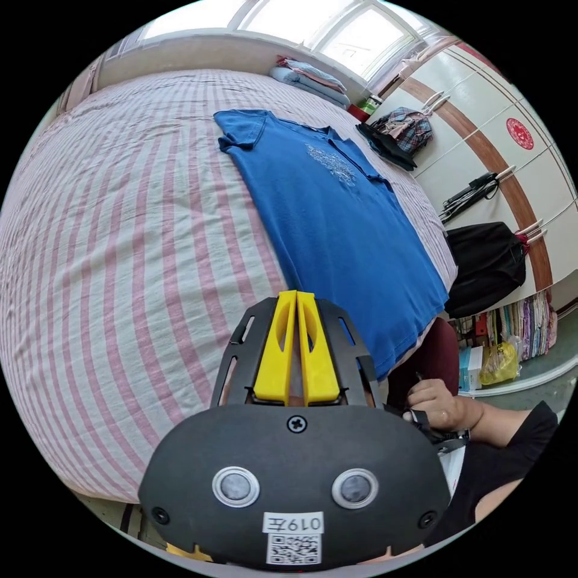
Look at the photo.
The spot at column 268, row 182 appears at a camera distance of 28.2 cm.
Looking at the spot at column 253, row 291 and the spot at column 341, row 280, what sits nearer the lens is the spot at column 253, row 291.
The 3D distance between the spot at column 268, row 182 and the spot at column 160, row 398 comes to 37.6 cm.
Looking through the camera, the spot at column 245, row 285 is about 21.5 cm away.
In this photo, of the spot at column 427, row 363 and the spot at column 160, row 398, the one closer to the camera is the spot at column 160, row 398.
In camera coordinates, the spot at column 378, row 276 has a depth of 32.7 cm.
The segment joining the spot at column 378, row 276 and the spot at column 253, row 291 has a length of 25.8 cm.
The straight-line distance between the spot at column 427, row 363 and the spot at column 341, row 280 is 49.2 cm.
